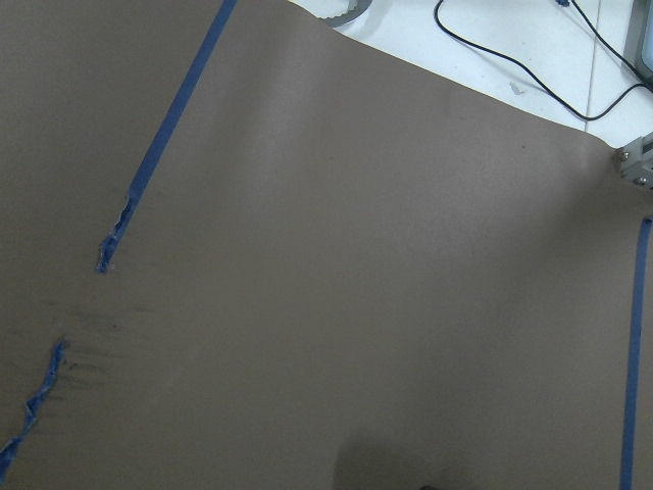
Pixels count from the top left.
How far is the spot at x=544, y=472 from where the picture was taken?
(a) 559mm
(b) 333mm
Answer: b
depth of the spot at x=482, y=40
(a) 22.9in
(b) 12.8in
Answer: a
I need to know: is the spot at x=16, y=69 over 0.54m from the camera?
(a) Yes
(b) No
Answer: b
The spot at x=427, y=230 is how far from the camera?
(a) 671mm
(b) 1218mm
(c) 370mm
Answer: c
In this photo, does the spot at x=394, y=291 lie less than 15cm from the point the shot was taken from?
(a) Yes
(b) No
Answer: b
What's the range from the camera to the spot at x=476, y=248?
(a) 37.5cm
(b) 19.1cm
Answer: a
